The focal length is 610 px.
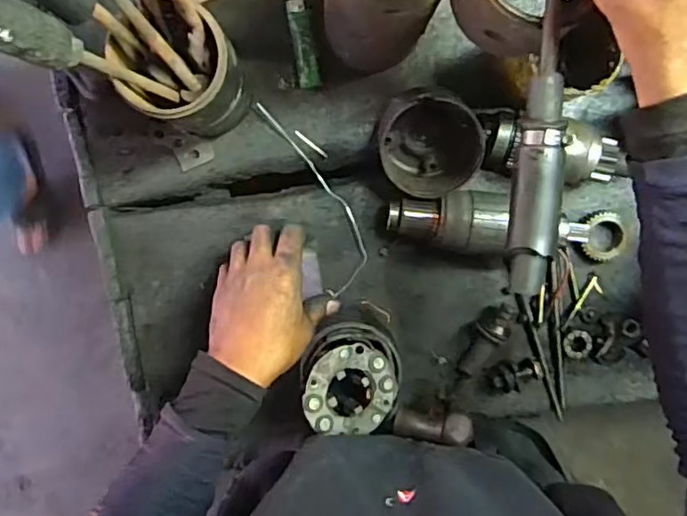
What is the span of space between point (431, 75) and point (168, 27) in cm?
26.0

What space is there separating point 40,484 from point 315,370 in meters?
1.39

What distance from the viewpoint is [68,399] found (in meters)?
1.55

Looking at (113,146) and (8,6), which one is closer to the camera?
(8,6)

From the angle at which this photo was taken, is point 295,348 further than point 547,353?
No

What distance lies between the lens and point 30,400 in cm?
151.1

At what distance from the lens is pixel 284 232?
20.83 inches

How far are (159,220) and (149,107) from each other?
0.19m

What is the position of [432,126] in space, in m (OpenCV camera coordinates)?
(0.084, -0.124, 0.575)

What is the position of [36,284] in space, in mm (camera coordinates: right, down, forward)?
(-736, 63, 1460)

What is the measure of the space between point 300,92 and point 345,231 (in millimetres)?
140

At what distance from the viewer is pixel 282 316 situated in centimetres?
48.8

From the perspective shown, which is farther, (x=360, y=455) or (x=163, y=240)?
(x=163, y=240)

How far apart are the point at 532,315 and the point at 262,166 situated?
308mm

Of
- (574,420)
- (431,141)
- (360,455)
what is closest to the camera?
(360,455)

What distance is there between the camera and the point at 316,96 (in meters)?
0.58

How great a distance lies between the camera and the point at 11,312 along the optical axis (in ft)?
4.71

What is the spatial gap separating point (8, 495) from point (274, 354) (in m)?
1.42

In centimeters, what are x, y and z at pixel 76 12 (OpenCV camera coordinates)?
(-14.9, -13.6, 33.9)

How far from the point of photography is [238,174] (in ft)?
1.98

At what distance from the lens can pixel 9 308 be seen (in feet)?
4.69

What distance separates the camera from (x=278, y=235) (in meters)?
0.53

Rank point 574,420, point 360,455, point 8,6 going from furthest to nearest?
point 574,420
point 360,455
point 8,6
